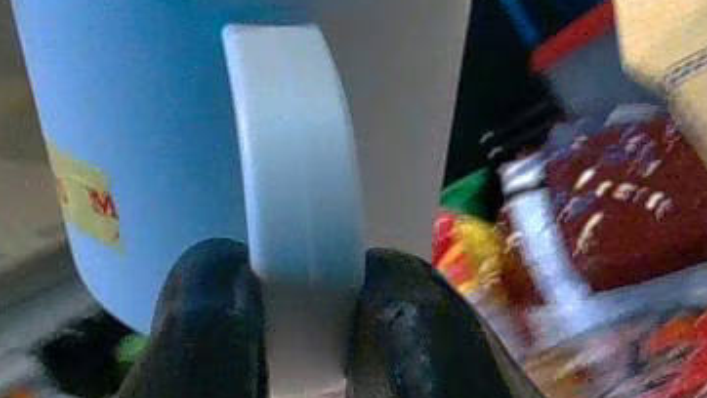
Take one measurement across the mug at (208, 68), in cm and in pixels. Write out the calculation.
Actual size ≈ 7.5 cm
Endpoints: (19, 28), (451, 120)
Size in pixels = √((451 - 19)² + (120 - 28)²) = 442 px
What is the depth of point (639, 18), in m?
0.286
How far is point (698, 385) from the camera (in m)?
0.271
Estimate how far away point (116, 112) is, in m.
0.119
